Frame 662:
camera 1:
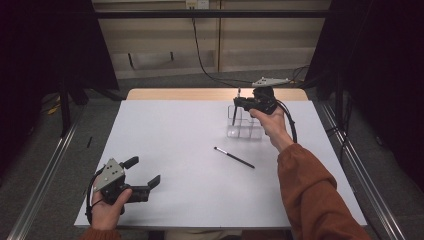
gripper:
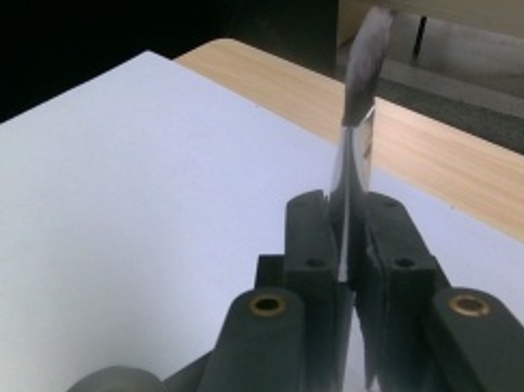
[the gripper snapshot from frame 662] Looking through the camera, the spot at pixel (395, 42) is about 188 cm away.
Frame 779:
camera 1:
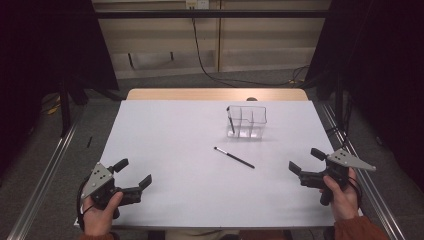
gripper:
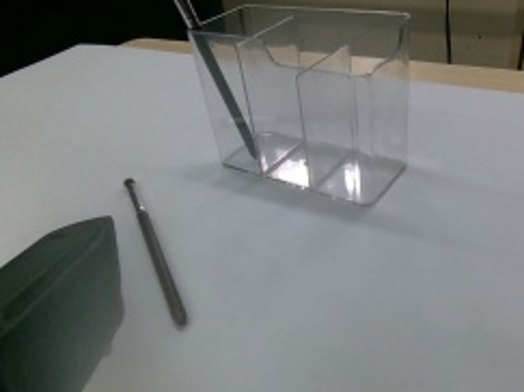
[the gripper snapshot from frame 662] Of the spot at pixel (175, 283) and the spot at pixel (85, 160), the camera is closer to the spot at pixel (175, 283).
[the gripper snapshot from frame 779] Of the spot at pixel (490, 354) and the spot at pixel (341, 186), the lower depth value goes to the spot at pixel (490, 354).
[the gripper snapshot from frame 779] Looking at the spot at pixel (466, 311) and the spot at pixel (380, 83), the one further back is the spot at pixel (380, 83).
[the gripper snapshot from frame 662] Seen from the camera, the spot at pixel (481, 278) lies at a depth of 26 cm.
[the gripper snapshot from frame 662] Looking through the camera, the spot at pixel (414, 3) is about 144 cm away.
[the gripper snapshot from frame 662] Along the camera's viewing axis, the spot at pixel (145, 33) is 89 cm out.
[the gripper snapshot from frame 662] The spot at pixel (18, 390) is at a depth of 26 cm.
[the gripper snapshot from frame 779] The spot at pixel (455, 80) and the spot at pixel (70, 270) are 47 cm apart.
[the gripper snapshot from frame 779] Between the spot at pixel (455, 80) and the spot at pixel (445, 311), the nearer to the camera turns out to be the spot at pixel (445, 311).
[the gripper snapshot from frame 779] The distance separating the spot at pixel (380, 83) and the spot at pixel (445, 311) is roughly 12 cm.
